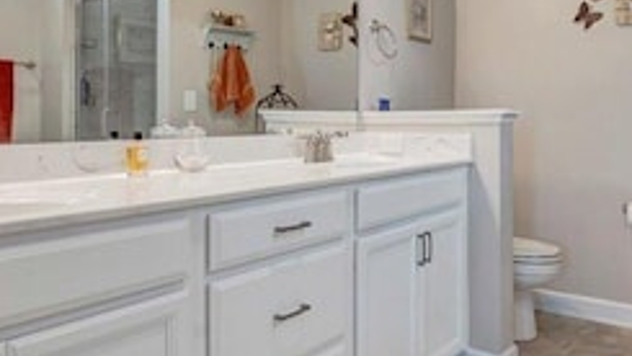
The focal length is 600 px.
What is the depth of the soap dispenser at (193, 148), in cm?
194.9
